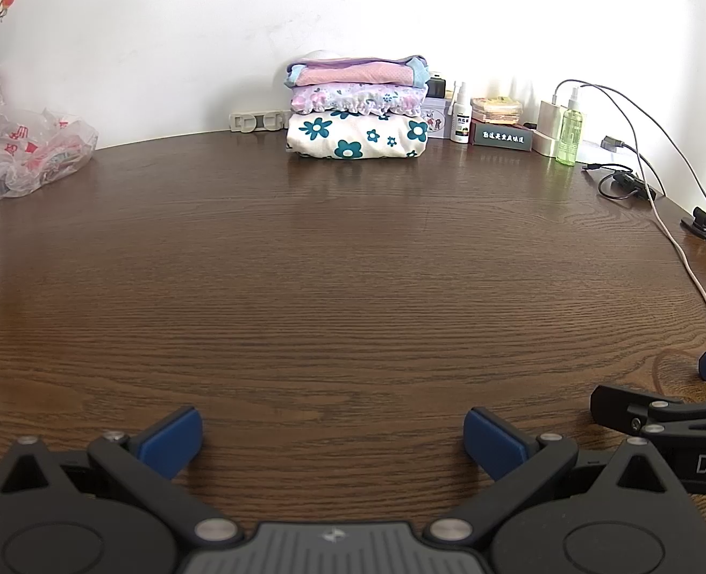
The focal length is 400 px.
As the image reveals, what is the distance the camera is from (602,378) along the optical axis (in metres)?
0.177

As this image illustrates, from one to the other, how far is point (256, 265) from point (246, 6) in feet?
1.736

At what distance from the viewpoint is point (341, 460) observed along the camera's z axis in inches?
5.56

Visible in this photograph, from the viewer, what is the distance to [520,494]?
0.065m

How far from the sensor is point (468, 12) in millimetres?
537

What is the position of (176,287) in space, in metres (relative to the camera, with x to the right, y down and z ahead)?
(-0.110, -0.001, 0.233)

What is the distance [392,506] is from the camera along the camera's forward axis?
126 mm

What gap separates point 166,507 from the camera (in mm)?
59

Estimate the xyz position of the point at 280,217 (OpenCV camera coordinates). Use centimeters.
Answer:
(-5.8, -5.7, 31.8)

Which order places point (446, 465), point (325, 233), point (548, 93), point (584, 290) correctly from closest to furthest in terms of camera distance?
point (446, 465)
point (584, 290)
point (325, 233)
point (548, 93)

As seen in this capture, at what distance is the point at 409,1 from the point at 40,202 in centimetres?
62.1

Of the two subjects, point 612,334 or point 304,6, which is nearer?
point 612,334

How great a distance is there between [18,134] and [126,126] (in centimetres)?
21.5

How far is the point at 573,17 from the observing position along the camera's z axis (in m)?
0.526

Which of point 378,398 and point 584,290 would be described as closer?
point 378,398

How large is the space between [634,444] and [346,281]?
0.614 ft

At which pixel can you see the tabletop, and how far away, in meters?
(335, 279), 0.244 meters

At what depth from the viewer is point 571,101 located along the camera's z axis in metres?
0.499
